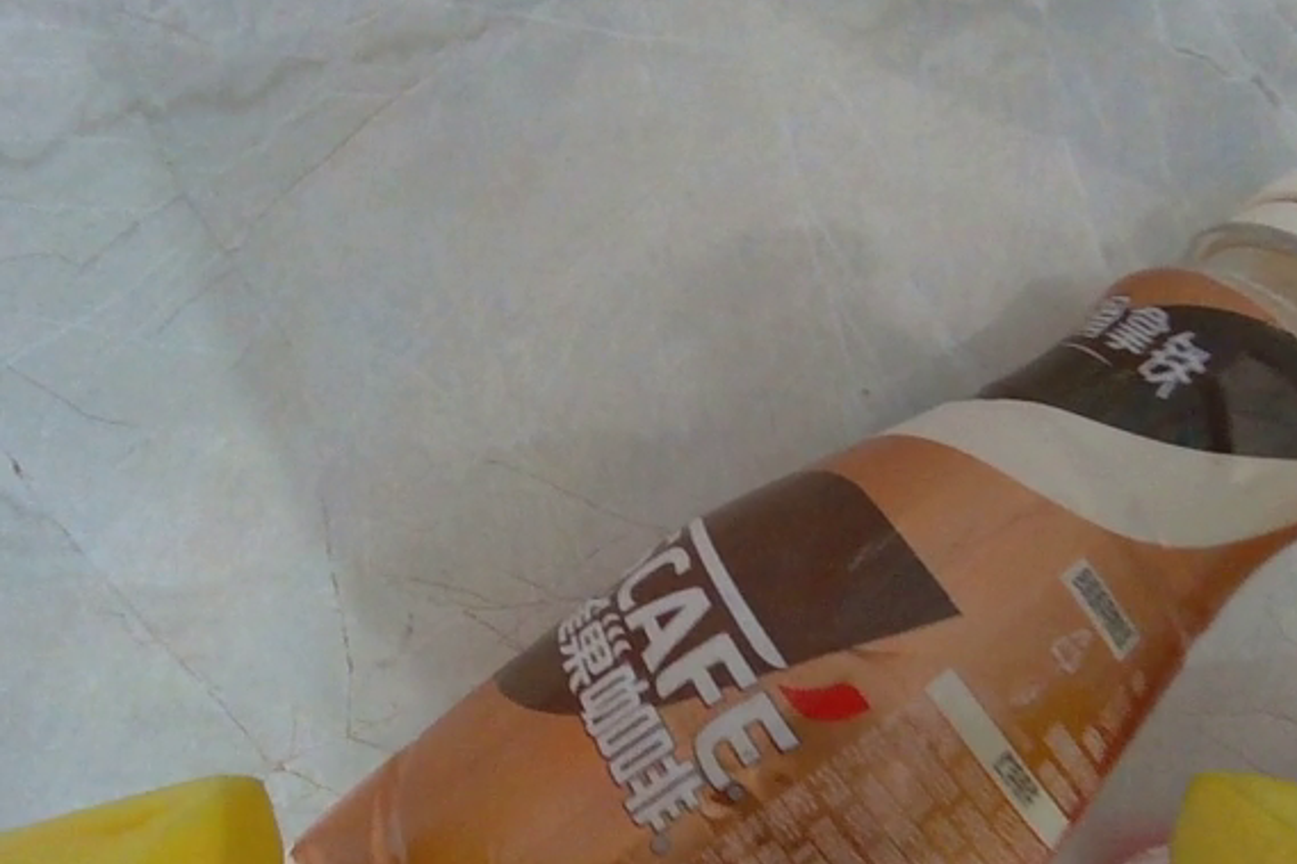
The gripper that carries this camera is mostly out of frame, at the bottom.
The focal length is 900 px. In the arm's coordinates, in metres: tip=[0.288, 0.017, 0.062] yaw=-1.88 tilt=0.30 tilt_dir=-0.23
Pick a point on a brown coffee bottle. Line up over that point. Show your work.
Brown coffee bottle: pixel (798, 732)
Going straight down, the gripper lands at: (724, 822)
Error right in the picture ≈ 0.007 m
Error up in the picture ≈ 0.013 m
Picture right, in the arm's axes = (cos(yaw), sin(yaw)) = (cos(-1.88), sin(-1.88)) = (-0.304, -0.953)
Picture up, in the arm's axes = (-sin(yaw), cos(yaw)) = (0.953, -0.304)
Move = error right × picture right + error up × picture up = 0.007 × (-0.304, -0.953) + 0.013 × (0.953, -0.304) = (0.010, -0.011) m
Goal = tip + move = (0.288, 0.017) + (0.010, -0.011) = (0.298, 0.006) m
Length of the move = √(0.010² + (-0.011)²) = 0.015 m
Lined up before moving (within 0.02 m)? 0.015 < 0.02, so yes
